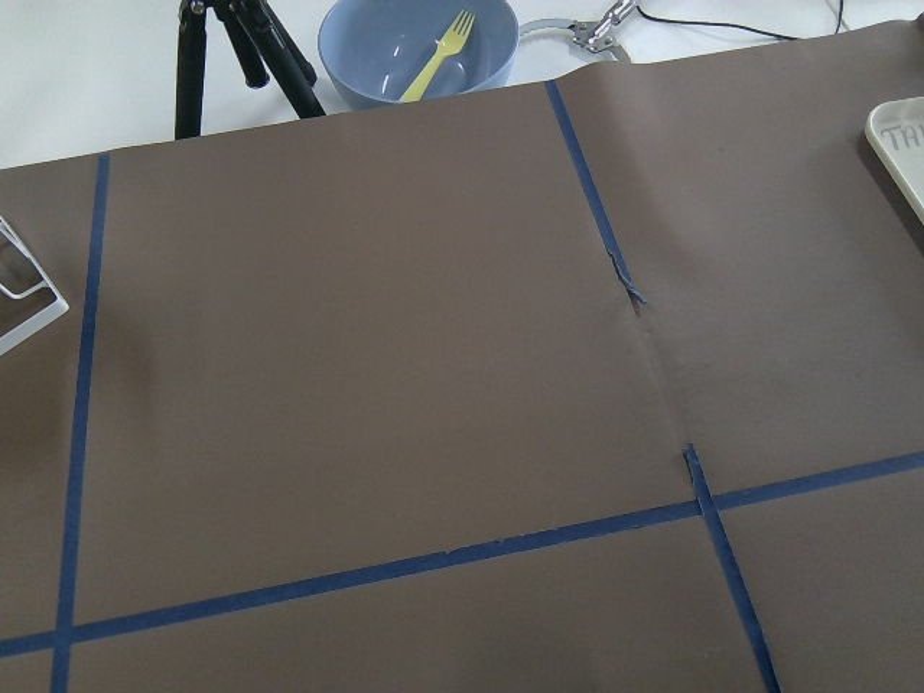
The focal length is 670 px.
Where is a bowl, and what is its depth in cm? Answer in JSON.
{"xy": [377, 44], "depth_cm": 70.5}
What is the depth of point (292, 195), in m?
0.55
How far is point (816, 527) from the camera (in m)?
0.42
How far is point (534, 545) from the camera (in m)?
0.42
